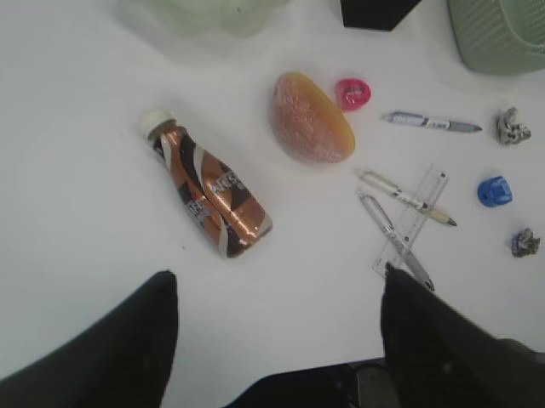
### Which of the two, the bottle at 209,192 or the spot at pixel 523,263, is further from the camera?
spot at pixel 523,263

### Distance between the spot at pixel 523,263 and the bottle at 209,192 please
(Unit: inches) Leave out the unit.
16.4

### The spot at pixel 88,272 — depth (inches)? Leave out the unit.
15.3

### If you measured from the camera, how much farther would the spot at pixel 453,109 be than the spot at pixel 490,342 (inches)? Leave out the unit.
18.8

